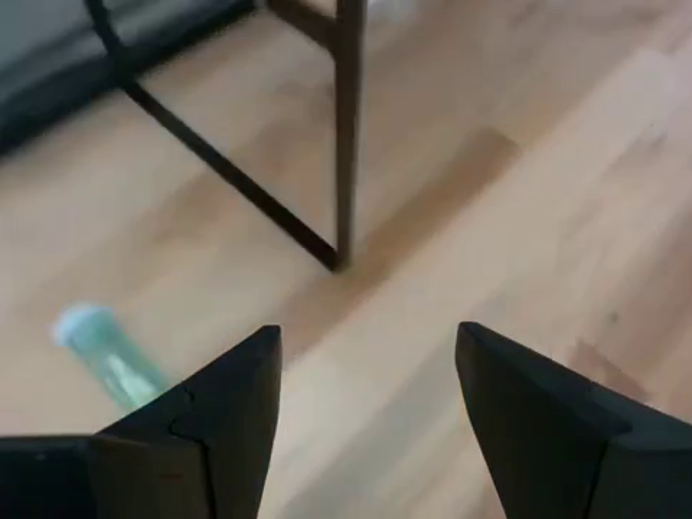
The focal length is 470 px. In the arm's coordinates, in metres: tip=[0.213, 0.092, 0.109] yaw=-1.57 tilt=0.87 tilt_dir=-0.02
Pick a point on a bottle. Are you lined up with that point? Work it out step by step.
Bottle: pixel (88, 332)
Going straight down, the gripper lands at: (342, 435)
Gap right in the image ≈ -0.124 m
Gap up in the image ≈ 0.046 m
Image right, in the arm's axes = (cos(yaw), sin(yaw)) = (cos(-1.57), sin(-1.57)) = (0.001, -1.000)
Image up, in the arm's axes = (-sin(yaw), cos(yaw)) = (1.000, 0.001)
Move = gap right * image right + gap up * image up = -0.124 * (0.001, -1.000) + 0.046 * (1.000, 0.001) = (0.046, 0.124) m
New position = tip + move = (0.213, 0.092) + (0.046, 0.124) = (0.259, 0.216) m
Length of the move = sqrt(0.046^2 + 0.124^2) = 0.132 m
Lined up (within 0.02 m)? 0.132 >= 0.02, so no
